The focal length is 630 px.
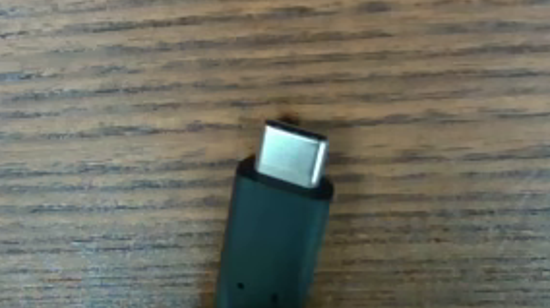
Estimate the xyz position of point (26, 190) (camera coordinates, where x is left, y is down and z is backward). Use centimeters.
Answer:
(3.3, 0.5, -8.4)

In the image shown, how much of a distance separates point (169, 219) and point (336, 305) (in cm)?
2.7

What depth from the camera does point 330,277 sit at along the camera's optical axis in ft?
0.289

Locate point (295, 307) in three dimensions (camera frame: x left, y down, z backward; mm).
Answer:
(-3, 20, -84)

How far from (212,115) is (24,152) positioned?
1.01 inches

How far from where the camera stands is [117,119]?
0.078 m

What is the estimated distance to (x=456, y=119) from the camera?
77 millimetres

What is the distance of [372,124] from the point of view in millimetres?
77

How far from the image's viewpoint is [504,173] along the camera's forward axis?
8.0 cm

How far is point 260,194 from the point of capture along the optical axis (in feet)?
0.253

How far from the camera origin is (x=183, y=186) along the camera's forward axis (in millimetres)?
82

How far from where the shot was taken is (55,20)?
0.073m

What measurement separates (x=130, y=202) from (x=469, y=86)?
46mm

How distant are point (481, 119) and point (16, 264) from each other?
0.218ft

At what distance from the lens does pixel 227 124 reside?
0.256 ft

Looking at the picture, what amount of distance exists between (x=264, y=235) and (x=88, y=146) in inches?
0.99

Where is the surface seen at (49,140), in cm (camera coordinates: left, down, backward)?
(2.9, -0.2, -8.0)
